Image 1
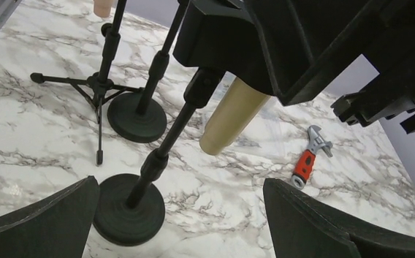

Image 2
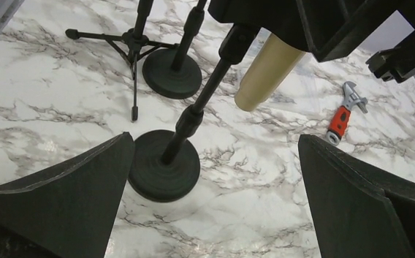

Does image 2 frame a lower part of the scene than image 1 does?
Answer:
yes
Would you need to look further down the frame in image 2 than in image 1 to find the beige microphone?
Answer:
no
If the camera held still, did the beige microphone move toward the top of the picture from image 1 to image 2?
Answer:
yes
